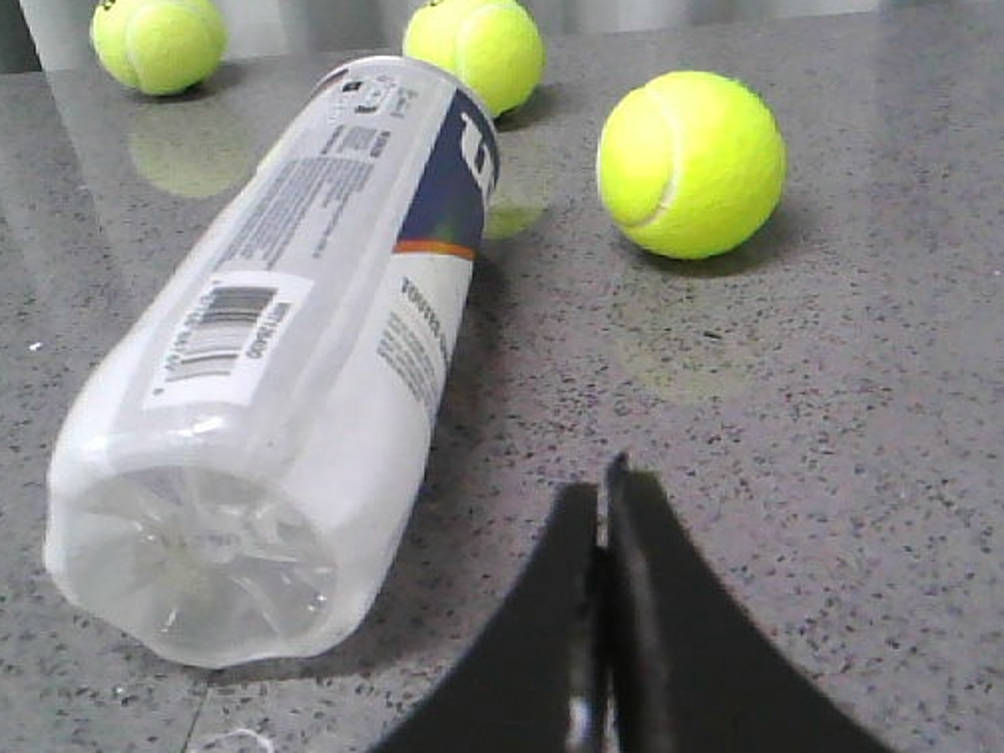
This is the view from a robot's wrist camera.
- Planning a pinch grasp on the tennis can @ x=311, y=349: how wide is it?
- roughly 6.9 centimetres
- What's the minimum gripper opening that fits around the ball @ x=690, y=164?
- Looks like 6.7 centimetres.
